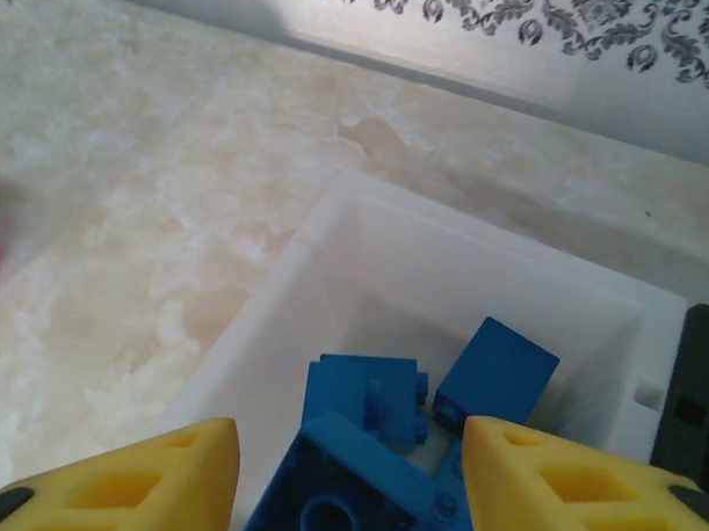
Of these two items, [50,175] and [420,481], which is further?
[50,175]

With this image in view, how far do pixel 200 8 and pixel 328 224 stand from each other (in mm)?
308

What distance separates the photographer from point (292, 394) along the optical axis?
0.190 meters

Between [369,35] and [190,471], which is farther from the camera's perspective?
[369,35]

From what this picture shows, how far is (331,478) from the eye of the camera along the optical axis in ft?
0.362

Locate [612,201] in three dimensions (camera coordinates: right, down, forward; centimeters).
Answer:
(14.0, -3.5, 24.9)

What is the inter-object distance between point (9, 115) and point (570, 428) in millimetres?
401

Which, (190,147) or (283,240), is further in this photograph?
(190,147)

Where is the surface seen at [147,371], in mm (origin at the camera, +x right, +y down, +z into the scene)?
(-101, 52, 220)

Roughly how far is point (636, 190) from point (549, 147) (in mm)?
53

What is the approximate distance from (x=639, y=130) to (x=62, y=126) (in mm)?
376

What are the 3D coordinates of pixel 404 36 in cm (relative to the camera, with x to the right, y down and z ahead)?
(3.3, -15.1, 30.0)

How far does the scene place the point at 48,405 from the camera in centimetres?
21.5

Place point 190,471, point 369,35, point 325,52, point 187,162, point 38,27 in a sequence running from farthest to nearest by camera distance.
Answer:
point 38,27 > point 325,52 > point 369,35 > point 187,162 > point 190,471

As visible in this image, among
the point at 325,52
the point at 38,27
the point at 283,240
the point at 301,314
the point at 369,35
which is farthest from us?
the point at 38,27

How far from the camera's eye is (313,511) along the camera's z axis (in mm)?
107

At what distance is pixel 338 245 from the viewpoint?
0.548ft

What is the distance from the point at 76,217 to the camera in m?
0.272

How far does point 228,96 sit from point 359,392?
0.818ft

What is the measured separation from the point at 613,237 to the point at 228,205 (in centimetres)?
21.2

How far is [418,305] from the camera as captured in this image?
20.5 cm

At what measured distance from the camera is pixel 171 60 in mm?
341

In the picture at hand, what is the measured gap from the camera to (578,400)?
165 millimetres
